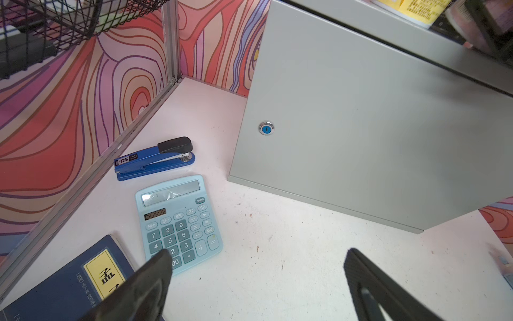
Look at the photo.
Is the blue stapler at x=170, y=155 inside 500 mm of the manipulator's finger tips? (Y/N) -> Y
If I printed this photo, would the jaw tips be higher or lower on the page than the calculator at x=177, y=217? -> In the photo, the jaw tips appear lower than the calculator at x=177, y=217.
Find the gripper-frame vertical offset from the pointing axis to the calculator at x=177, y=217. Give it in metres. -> The up/down offset of the calculator at x=177, y=217 from the tool axis, in gripper coordinates, is 0.147 m down.
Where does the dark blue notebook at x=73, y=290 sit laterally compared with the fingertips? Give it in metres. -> Maybe 0.248 m to the left.
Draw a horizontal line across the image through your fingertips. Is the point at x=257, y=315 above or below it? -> The point at x=257, y=315 appears below the fingertips in the image.
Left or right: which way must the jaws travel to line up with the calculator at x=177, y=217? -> Left.
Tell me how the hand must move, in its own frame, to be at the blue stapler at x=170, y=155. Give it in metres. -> It's 0.183 m to the left, 0.079 m down and 0.282 m forward.
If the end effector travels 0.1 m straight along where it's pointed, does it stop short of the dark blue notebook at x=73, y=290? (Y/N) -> N
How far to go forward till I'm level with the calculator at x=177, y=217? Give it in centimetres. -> The calculator at x=177, y=217 is 18.3 cm ahead.
